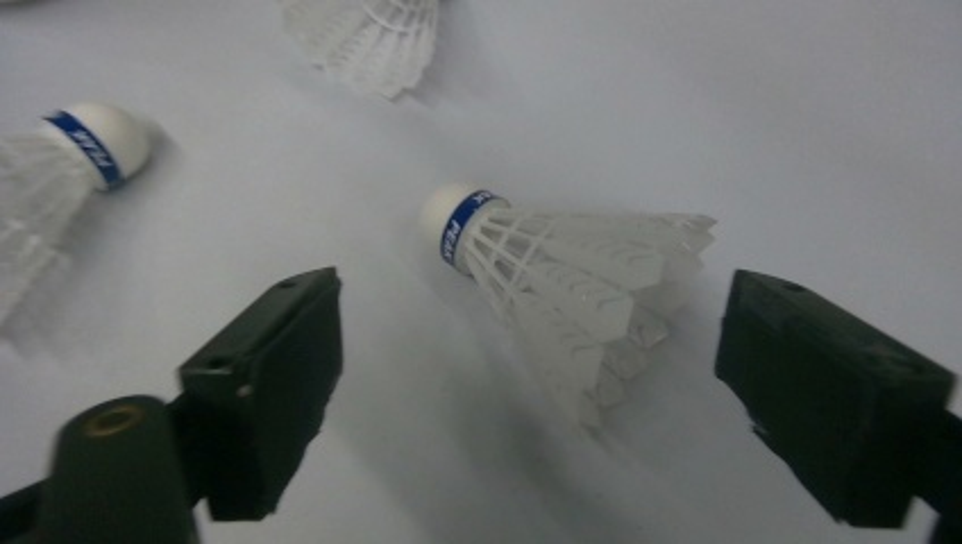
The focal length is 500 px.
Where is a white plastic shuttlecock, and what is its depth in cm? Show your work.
Location: (366, 39)
Edge pixels: (307, 49), (432, 49)
Span in pixels = 432 - 307 = 125 px
True span ≈ 5.0 cm
Distance from the camera = focal length · true span / span in pixels = 500 · 5.0 / 125 = 20.0 cm
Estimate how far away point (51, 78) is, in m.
0.19
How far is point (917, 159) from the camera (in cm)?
18.7
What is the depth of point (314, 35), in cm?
19.3
